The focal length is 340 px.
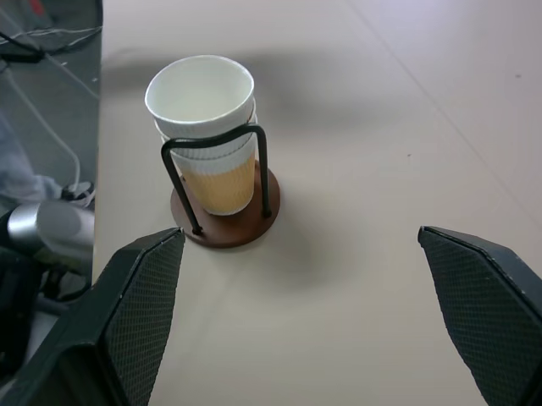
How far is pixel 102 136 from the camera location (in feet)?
1.232

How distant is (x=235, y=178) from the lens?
24.9 centimetres

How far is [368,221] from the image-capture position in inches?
12.01

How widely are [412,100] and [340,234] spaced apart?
0.686ft

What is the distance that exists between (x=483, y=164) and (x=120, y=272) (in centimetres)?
37.1

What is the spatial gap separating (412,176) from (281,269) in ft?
0.539

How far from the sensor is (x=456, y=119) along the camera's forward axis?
374mm

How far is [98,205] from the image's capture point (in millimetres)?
325

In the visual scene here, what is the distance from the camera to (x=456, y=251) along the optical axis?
84 millimetres

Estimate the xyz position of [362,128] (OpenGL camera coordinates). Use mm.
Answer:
(107, 82, -370)

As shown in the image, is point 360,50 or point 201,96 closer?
point 201,96

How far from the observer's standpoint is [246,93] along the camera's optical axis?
0.710 ft

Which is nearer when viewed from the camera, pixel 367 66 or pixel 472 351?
pixel 472 351

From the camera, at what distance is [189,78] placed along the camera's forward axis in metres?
0.228

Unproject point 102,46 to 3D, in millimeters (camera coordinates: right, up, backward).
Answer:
(-234, 222, -468)

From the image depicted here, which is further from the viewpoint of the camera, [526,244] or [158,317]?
[526,244]

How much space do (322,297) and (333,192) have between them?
0.345 ft

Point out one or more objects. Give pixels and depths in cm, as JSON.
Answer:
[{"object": "holder", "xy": [224, 223], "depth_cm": 29.7}]
